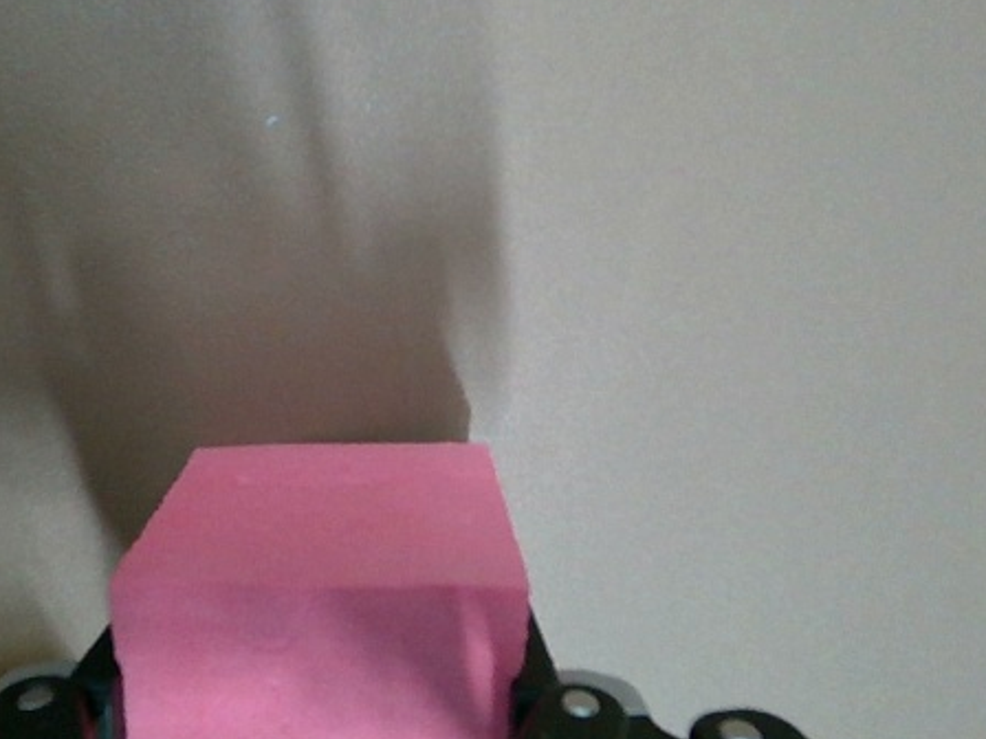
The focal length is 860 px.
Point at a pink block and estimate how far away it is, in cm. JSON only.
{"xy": [322, 601], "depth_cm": 11.3}
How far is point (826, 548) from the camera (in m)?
0.21
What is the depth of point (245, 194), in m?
0.15
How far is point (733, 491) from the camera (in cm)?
19.6
